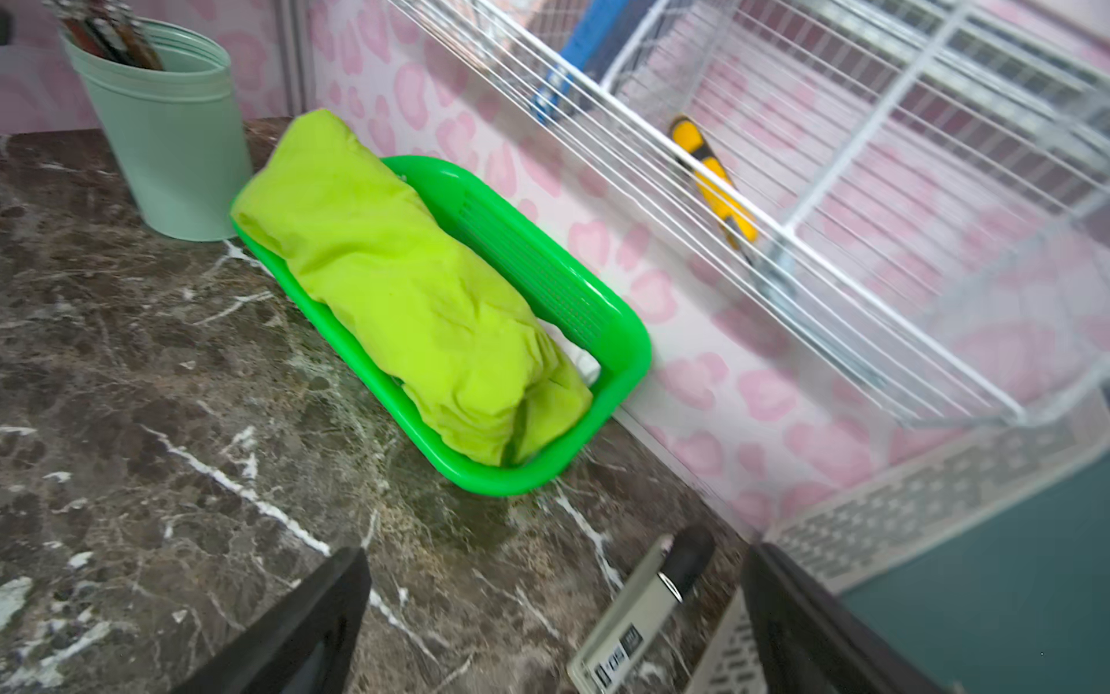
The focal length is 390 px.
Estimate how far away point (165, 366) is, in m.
0.334
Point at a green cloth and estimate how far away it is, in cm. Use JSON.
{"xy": [445, 326], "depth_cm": 26.6}
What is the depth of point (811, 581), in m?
0.079
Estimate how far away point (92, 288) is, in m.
0.354
